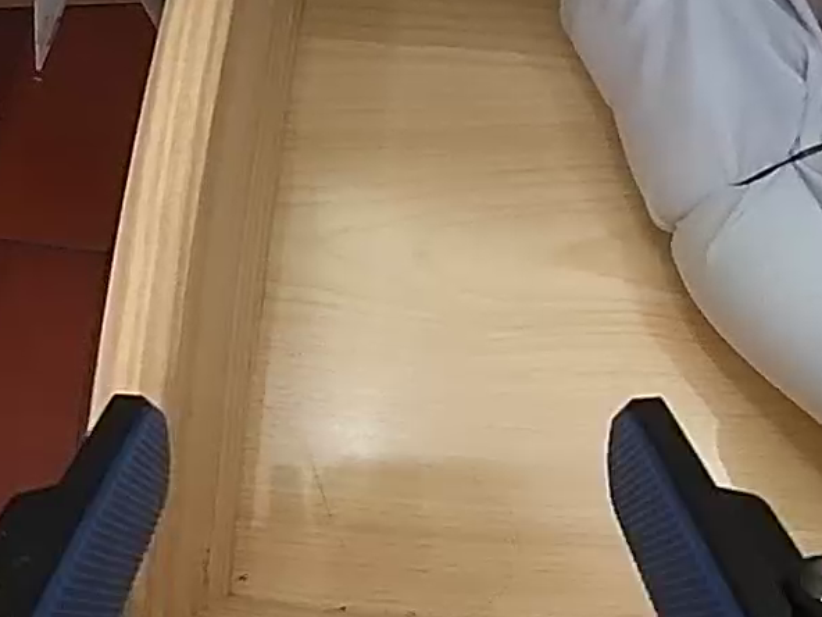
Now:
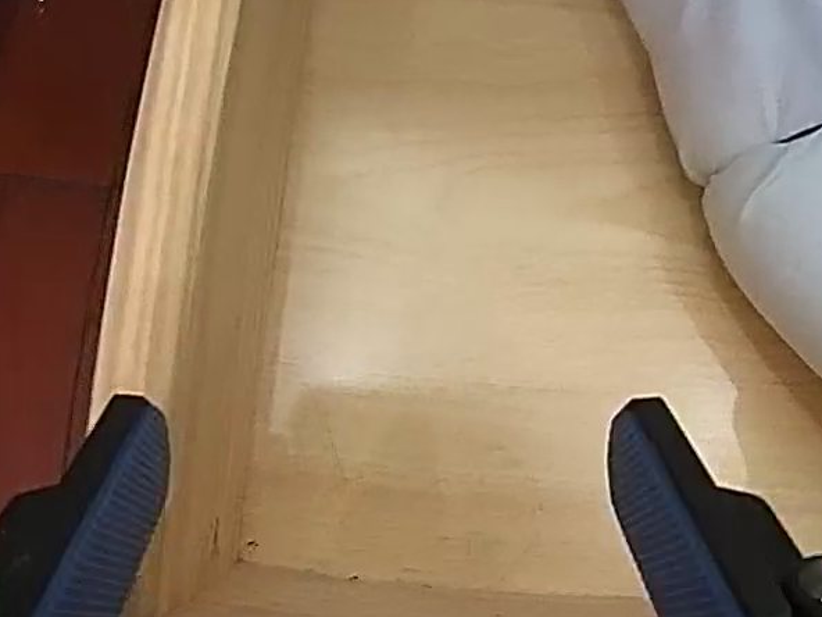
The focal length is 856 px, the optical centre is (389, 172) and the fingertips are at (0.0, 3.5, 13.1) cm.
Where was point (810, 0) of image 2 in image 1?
[760, 50]
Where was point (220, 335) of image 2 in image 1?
[209, 372]
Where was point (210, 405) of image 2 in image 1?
[200, 435]
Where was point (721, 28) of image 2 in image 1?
[677, 81]
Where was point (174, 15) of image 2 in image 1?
[162, 77]
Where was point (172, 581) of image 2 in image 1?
[165, 600]
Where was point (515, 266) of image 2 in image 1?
[491, 311]
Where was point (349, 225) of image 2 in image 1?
[332, 277]
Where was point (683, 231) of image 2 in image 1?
[653, 276]
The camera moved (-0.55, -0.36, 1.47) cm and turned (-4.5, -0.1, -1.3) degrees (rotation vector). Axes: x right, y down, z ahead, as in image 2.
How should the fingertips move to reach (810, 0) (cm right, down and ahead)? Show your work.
In image 1: (760, 50)
Lens distortion: too large to triangulate
Depth by eye ≈ 17.9 cm
Right of the camera ≈ 9.8 cm
Down from the camera ≈ -4.0 cm
From the fingertips = (right, down, depth) - fingertips = (9.8, -4.0, 17.9) - (0.0, 3.5, 13.1) = (9.8, -7.5, 4.8) cm
Is that point where the fingertips would close? no
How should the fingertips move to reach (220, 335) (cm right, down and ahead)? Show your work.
In image 1: (209, 372)
Lens distortion: too large to triangulate
Depth by eye ≈ 17.3 cm
Right of the camera = (x - centre x) * depth / focal length = (220 - 389) * 17.3 / 856 = -3.4 cm
Down from the camera = (y - centre y) * depth / focal length = (335 - 172) * 17.3 / 856 = 3.3 cm
From the fingertips = (right, down, depth) - fingertips = (-3.4, 3.3, 17.3) - (0.0, 3.5, 13.1) = (-3.4, -0.2, 4.2) cm
Is that point where the fingertips would close? no
